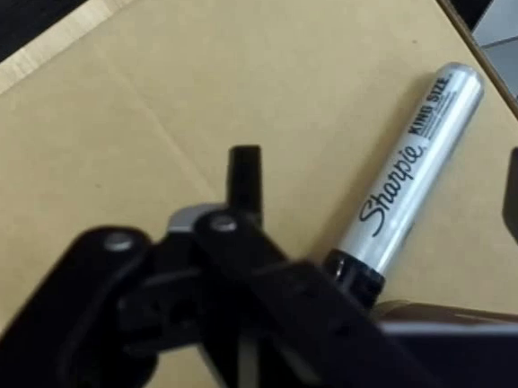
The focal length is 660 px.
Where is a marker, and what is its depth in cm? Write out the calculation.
Position in the image: (357, 264)
Opposite edges: (382, 168), (427, 192)
Size in pixels = √((427 − 382)² + (192 − 168)²) = 51 px
Real size ≈ 1.9 cm
Distance from the camera = focal length × real size / size in pixels = 660 × 1.9 / 51 = 24.6 cm
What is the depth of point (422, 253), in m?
0.265
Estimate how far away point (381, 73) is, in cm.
26.6
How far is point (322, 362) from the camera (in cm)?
8.1
